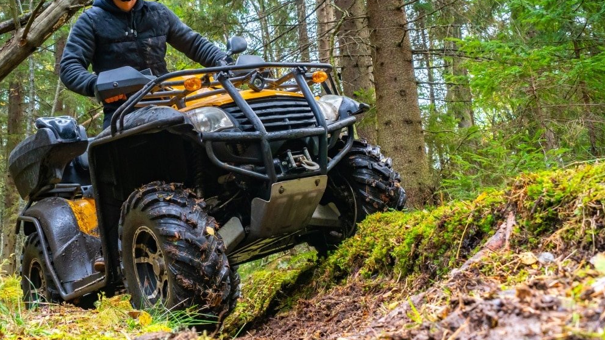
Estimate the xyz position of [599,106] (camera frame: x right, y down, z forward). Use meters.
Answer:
(2.82, -0.61, 5.77)

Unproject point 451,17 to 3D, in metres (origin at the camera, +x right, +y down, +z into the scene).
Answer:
(2.17, -2.26, 8.58)

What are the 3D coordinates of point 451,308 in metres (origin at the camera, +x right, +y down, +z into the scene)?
(0.50, 0.47, 2.05)

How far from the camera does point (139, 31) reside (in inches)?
172

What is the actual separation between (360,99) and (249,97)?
14.6 feet

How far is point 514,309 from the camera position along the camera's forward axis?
1.71m

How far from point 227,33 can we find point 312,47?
4.43 feet

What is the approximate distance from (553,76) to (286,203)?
3.49 m

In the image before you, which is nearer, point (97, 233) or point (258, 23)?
point (97, 233)

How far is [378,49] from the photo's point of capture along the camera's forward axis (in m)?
5.69

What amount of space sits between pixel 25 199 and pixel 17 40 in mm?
1372

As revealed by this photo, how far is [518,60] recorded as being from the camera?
5527mm

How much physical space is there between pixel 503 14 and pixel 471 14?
130 centimetres

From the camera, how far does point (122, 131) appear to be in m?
3.23

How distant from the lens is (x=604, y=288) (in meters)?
1.66

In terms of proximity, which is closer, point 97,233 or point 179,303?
point 179,303

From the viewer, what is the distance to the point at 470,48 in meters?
5.81

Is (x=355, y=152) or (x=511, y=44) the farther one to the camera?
(x=511, y=44)

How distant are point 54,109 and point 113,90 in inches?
251

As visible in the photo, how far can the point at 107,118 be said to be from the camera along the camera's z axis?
405 cm

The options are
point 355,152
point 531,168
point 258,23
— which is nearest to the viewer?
point 355,152

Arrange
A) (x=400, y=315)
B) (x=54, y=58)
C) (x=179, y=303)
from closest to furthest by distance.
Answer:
(x=400, y=315) → (x=179, y=303) → (x=54, y=58)

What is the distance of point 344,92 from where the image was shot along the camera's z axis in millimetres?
8156
